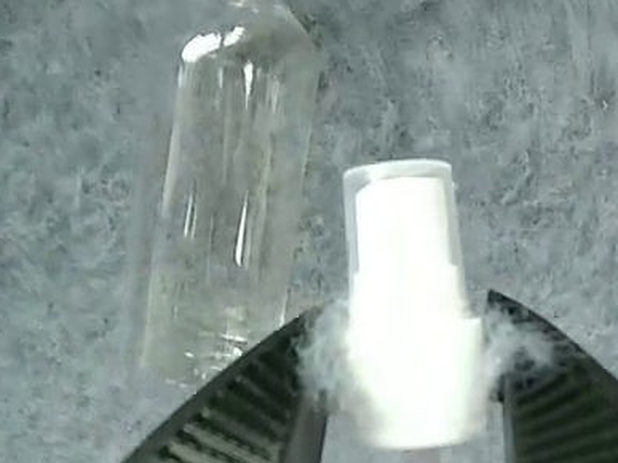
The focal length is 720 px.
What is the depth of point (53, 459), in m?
0.229
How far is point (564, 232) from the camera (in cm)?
19.6
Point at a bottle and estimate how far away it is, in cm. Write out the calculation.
Location: (225, 171)
Edges: (158, 145), (303, 166)
Span in the image = √((303 - 158)² + (166 - 145)²) = 147 px
Actual span ≈ 4.3 cm
Depth = focal length × actual span / span in the image = 720 × 4.3 / 147 = 21.1 cm
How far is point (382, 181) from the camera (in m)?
0.104
